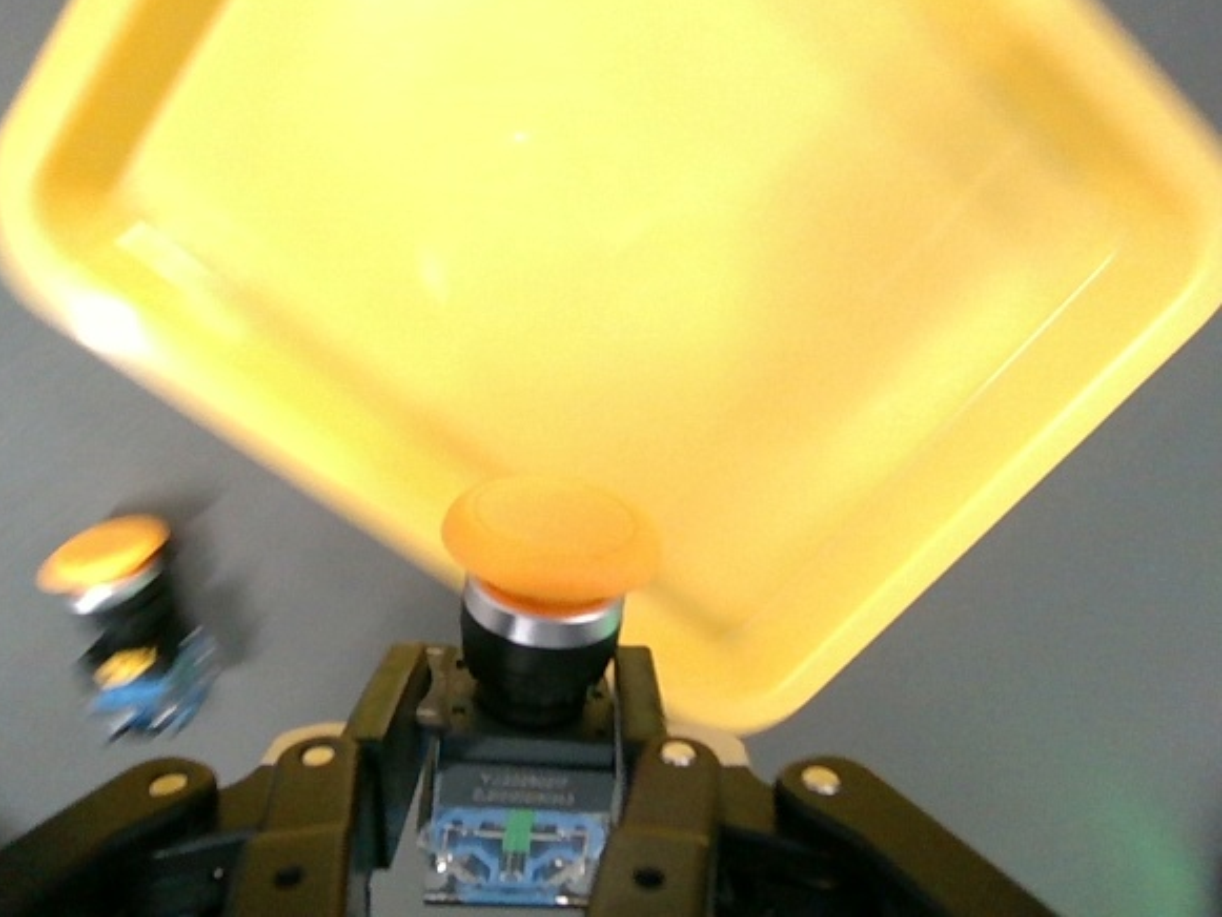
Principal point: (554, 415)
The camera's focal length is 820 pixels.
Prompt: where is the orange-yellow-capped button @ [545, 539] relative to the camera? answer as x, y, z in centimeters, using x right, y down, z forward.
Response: -0.2, 2.2, 14.2

